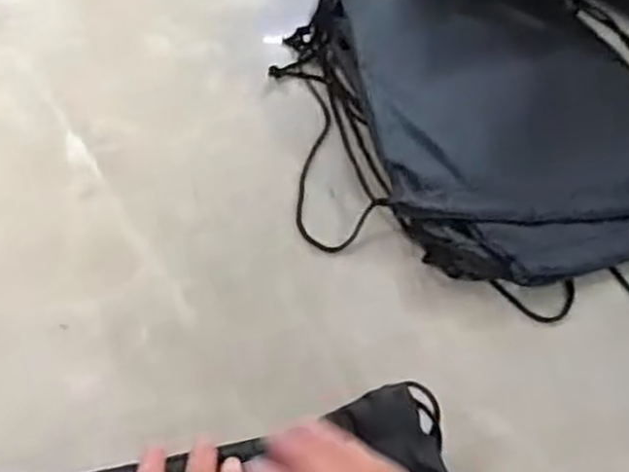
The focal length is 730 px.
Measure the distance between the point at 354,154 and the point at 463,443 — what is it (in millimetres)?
247

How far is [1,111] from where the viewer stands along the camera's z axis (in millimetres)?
553

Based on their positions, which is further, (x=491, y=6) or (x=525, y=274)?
(x=491, y=6)

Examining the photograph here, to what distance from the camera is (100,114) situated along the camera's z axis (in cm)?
58.1

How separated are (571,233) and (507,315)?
9.3cm

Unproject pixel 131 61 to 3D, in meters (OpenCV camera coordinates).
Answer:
(-0.164, -0.155, 0.629)

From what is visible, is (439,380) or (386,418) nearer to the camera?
(386,418)

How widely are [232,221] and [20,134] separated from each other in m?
0.18

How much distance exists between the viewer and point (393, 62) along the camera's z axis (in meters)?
0.62

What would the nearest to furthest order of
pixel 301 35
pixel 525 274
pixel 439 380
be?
pixel 439 380
pixel 525 274
pixel 301 35

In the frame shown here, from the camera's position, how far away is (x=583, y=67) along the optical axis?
26.94 inches

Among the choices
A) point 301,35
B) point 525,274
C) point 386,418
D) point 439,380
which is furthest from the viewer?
point 301,35

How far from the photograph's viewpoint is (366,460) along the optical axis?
1.174 ft

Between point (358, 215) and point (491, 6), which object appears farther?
point (491, 6)

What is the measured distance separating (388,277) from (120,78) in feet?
0.94

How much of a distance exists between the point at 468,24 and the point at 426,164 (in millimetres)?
184

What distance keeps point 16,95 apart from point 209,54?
0.18 meters

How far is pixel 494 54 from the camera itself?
67.6 centimetres

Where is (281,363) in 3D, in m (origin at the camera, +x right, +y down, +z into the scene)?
(-0.023, 0.082, 0.478)

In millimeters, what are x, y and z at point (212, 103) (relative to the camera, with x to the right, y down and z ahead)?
(-89, -114, 614)

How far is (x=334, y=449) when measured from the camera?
35.7 centimetres

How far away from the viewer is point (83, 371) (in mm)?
439

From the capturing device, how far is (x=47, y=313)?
1.501 ft
